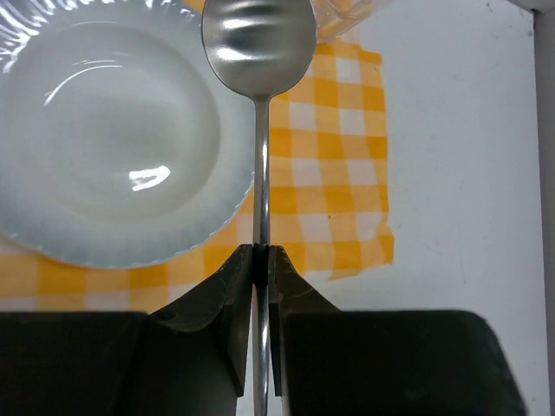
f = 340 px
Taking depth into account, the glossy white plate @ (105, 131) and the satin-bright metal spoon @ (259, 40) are 13.4cm apart.
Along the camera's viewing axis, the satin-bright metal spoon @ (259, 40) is 13.7cm out.
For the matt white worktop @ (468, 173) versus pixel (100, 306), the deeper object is the matt white worktop @ (468, 173).
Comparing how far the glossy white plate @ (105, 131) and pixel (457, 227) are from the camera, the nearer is the glossy white plate @ (105, 131).
